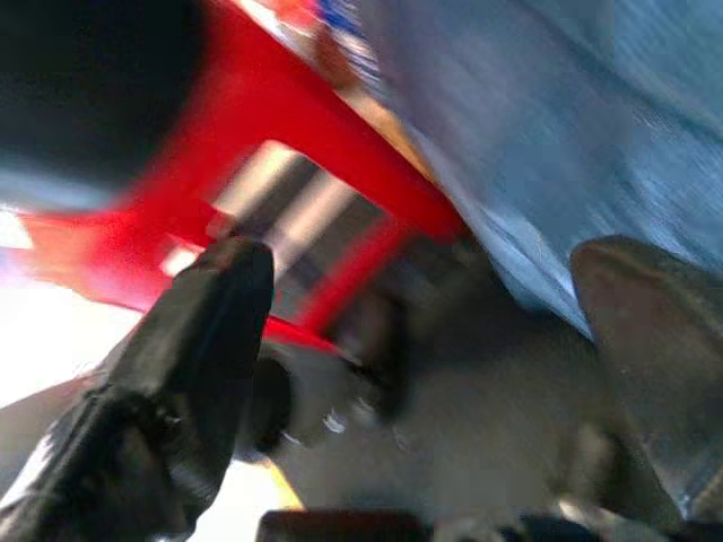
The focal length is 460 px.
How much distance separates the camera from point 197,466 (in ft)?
0.215

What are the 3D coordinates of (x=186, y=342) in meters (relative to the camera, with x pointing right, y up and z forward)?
(-0.024, -0.011, 0.062)

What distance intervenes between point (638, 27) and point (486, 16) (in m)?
0.081

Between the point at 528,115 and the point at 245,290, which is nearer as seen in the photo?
the point at 245,290

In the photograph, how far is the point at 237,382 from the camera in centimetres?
7.7

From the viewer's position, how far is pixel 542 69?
174mm

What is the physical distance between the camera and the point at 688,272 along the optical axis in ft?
0.240

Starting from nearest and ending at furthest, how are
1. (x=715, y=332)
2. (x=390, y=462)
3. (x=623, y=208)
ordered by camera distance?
(x=715, y=332) → (x=623, y=208) → (x=390, y=462)

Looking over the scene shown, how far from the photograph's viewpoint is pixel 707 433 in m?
0.065

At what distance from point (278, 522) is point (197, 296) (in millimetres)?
33

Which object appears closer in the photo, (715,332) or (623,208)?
(715,332)

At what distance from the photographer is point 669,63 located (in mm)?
118

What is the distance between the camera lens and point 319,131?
400mm

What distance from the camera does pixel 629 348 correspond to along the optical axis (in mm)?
83

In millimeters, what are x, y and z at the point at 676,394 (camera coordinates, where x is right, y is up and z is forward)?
(50, -20, 71)

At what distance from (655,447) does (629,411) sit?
0.010 metres

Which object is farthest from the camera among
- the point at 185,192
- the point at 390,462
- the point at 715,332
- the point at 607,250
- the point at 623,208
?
the point at 390,462

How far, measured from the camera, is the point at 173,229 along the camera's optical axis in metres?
0.340

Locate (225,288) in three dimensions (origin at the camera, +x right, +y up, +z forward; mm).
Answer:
(-22, -4, 72)

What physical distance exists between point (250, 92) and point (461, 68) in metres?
0.169

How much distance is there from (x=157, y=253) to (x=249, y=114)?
126 millimetres

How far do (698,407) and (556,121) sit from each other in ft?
0.474

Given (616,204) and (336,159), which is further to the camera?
(336,159)
